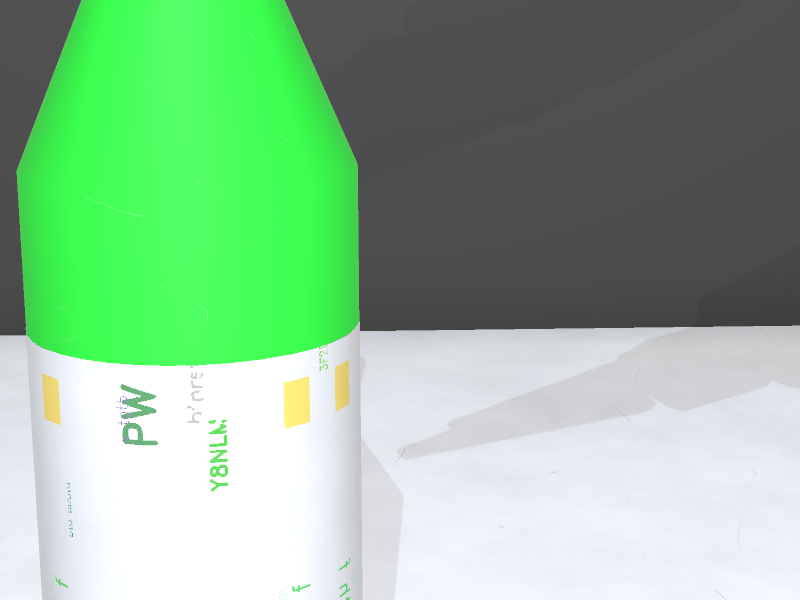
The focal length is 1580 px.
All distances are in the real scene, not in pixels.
[INFO] Euclidean distance the point at (332,493) to the point at (211,510): 1.2in
[INFO] Euclidean distance the point at (114,478) to the point at (65,167): 2.6in
[INFO] Euclidean distance the point at (203,493) to the point at (357,522): 1.9in
[INFO] the point at (366,599) camera range: 22.6in
